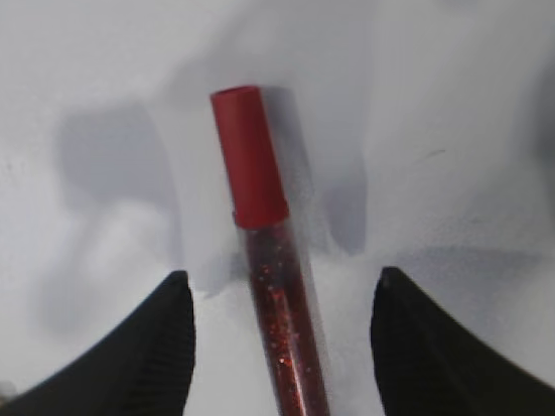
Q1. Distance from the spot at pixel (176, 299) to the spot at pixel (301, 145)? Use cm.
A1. About 5.0 cm.

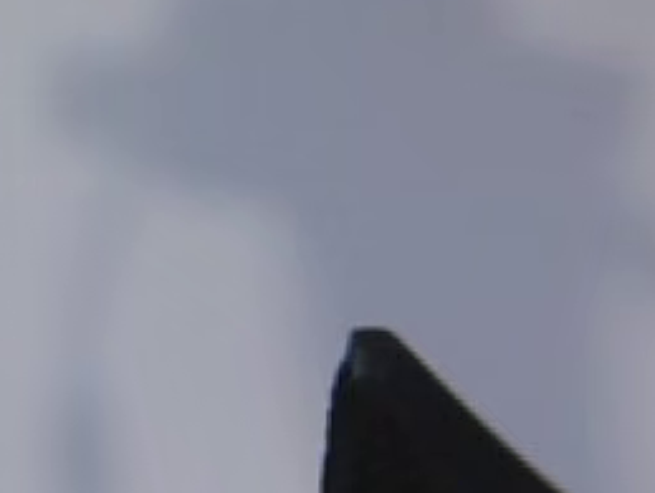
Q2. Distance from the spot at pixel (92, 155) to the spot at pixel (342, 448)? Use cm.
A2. About 29.0 cm.

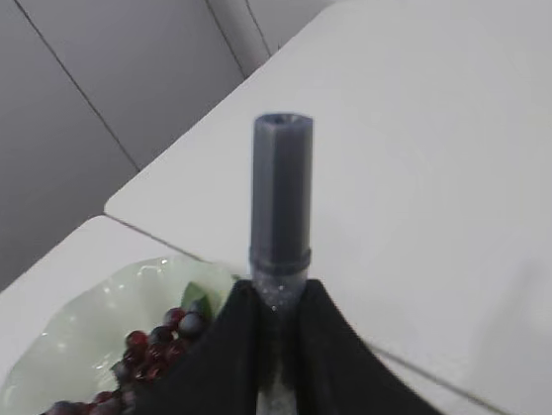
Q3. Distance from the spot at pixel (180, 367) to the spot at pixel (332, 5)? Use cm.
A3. About 97.3 cm.

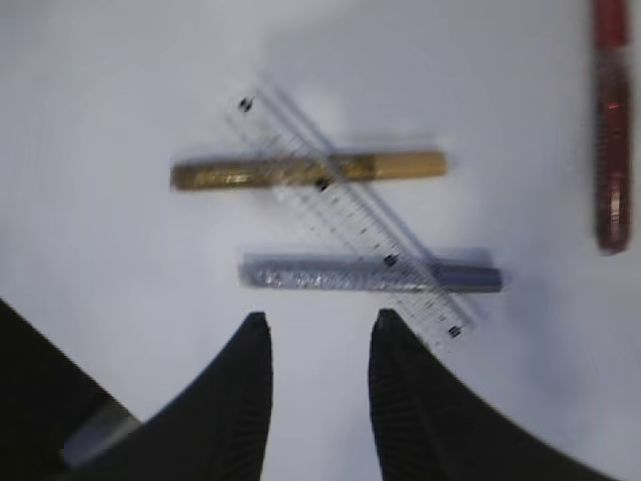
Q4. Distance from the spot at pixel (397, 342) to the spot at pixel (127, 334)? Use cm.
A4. About 21.4 cm.

